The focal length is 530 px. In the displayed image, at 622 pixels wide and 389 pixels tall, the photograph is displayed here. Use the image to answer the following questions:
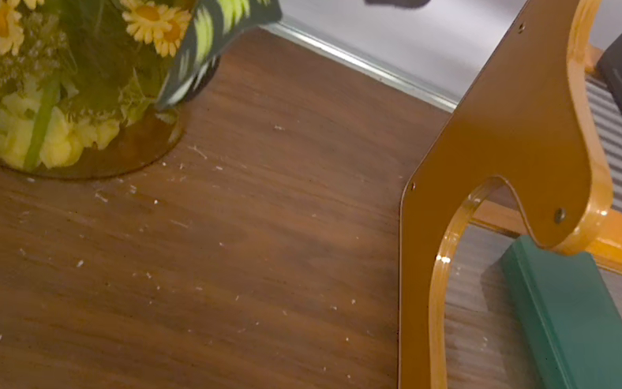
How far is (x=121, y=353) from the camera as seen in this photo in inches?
11.18

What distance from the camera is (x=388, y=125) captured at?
1.485ft

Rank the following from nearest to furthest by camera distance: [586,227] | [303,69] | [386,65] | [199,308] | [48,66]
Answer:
[586,227]
[48,66]
[199,308]
[303,69]
[386,65]

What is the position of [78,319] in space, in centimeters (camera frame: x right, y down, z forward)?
(-11.4, 6.0, 28.8)

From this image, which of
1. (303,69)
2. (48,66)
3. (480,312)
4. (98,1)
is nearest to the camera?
(98,1)

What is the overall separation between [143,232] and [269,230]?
0.074 metres

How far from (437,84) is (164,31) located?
1.007 feet

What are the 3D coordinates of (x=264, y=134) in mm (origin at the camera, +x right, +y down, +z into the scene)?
(-30, -39, 400)

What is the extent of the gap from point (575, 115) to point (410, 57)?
30.5 centimetres

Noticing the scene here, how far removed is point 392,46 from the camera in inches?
19.67

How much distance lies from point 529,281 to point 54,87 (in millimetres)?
294

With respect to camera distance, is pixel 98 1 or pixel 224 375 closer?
pixel 98 1

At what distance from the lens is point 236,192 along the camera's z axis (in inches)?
14.28

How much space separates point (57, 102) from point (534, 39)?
24.4cm

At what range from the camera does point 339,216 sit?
14.89 inches

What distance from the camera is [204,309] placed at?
31.0 cm

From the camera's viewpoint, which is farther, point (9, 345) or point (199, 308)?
point (199, 308)

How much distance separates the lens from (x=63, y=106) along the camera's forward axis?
29.7 centimetres

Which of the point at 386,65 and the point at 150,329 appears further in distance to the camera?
the point at 386,65

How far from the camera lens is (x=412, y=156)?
17.32 inches

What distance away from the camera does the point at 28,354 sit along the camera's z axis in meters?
0.272

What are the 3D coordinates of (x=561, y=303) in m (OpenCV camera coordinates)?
(0.168, 0.069, 0.328)

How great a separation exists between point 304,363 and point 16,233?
16.5 cm
